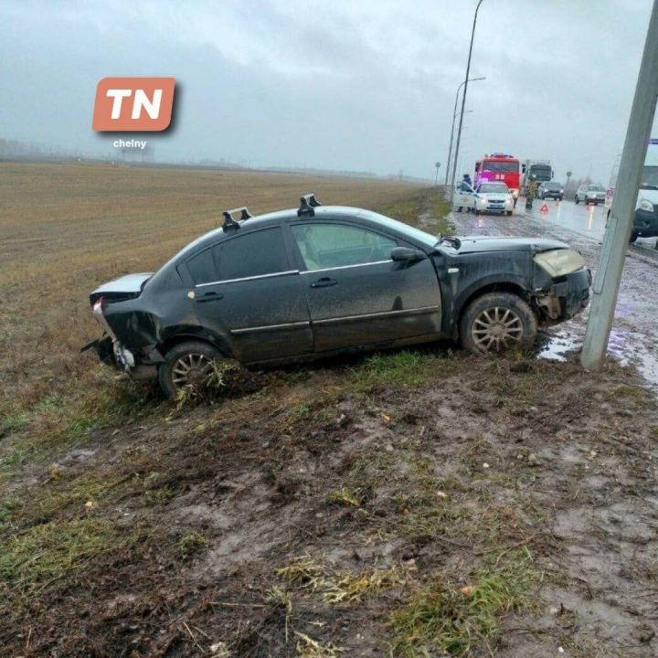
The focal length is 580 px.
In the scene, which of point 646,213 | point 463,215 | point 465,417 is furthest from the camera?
point 463,215

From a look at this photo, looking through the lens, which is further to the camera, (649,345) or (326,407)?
(649,345)

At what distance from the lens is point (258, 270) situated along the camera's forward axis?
18.3 ft

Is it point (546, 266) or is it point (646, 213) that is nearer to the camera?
point (546, 266)

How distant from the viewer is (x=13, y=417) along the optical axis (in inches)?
261

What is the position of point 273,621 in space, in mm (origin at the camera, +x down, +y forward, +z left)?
(1314, 2588, 248)

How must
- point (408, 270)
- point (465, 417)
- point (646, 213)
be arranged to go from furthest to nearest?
point (646, 213), point (408, 270), point (465, 417)

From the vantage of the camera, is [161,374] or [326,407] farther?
[161,374]

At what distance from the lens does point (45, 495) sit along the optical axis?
4.36 metres

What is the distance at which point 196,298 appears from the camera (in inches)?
219

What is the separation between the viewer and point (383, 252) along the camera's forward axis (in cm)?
556

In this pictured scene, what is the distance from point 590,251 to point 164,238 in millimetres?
15862

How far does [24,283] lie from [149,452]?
1185cm

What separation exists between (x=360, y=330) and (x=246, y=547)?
2.75 meters

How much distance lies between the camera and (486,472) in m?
3.62

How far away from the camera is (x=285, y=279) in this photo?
5504mm

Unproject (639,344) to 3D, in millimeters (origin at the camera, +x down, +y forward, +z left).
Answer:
(162, 6191, -3330)

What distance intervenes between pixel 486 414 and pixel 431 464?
2.81 ft

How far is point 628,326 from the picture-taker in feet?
22.7

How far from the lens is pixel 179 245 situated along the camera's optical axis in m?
19.5

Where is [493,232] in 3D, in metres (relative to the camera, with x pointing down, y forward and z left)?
(-2.86, 17.12, -4.87)

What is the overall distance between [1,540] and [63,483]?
2.92 ft

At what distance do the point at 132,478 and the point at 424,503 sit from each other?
7.22 ft
